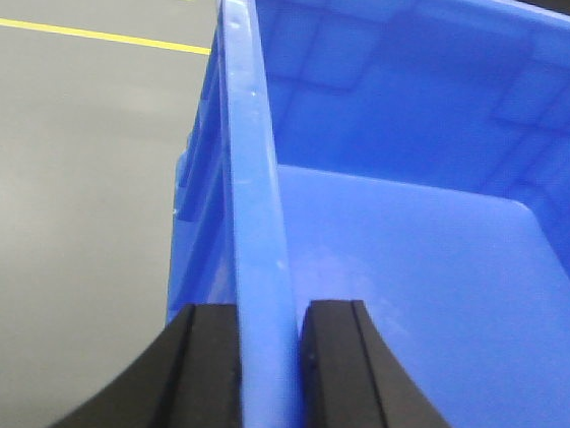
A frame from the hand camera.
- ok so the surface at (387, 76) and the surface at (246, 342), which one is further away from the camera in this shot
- The surface at (387, 76), it's more distant.
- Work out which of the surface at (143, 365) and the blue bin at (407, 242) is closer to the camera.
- The surface at (143, 365).
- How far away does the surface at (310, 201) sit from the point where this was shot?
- It's 14.8 inches away.
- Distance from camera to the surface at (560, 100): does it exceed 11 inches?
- yep
